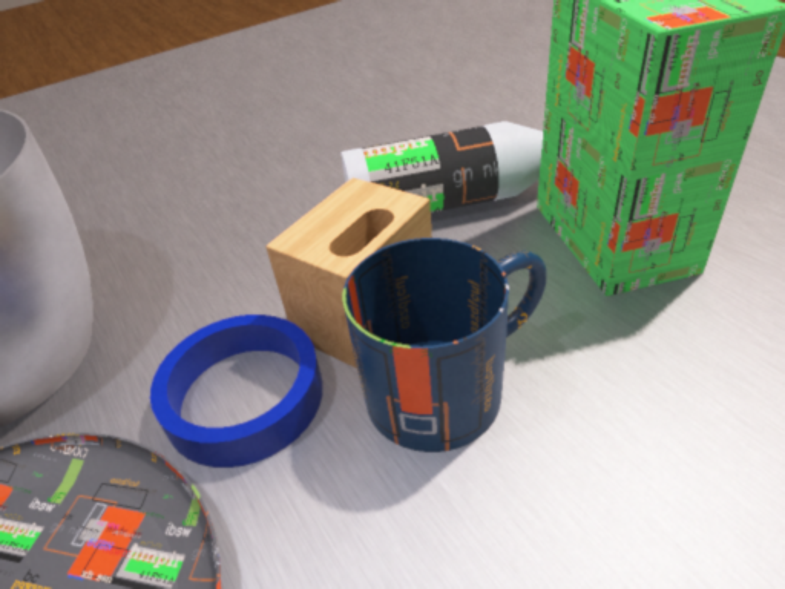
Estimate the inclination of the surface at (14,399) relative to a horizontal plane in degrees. 69
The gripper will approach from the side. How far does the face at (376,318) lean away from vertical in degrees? 1
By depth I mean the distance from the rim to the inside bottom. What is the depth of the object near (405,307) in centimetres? 7.9
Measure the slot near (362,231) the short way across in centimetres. 2.1
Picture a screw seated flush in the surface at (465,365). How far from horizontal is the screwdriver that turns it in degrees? 0
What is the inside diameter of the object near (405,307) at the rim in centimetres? 7.8
